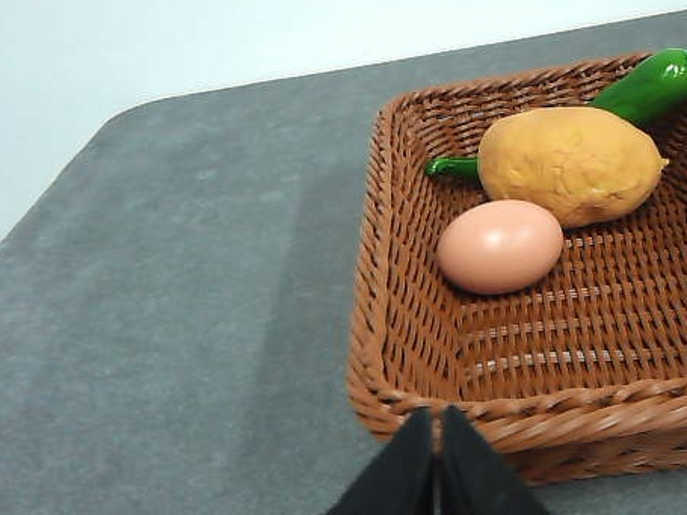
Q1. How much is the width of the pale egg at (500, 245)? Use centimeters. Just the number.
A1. 4.3

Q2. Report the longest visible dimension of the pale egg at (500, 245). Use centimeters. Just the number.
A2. 6.0

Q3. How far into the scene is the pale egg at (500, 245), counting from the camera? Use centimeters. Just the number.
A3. 31.0

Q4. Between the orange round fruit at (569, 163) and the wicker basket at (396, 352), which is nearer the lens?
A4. wicker basket

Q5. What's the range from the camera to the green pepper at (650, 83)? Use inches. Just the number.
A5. 15.0

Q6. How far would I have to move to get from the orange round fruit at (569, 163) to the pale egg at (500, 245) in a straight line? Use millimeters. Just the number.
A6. 59

